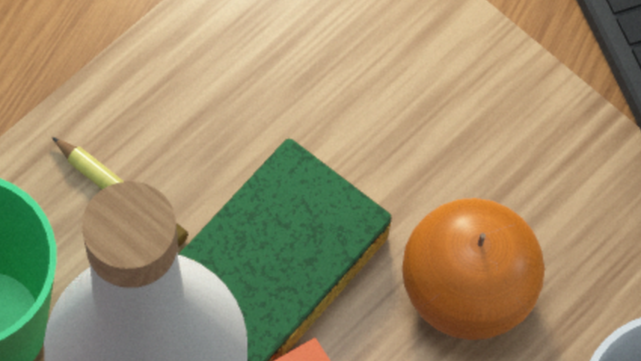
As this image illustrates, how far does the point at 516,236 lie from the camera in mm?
862

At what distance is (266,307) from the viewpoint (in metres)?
0.876

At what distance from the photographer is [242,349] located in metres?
0.693

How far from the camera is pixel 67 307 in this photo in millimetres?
679

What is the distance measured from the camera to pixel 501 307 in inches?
33.73

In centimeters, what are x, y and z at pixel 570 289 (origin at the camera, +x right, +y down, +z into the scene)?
(12.0, 5.2, 91.3)

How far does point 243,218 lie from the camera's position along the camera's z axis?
0.894 metres

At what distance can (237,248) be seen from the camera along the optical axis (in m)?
0.887

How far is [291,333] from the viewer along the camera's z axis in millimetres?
873

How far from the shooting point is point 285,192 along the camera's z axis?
900mm

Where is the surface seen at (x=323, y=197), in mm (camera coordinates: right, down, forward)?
(1, 8, 900)
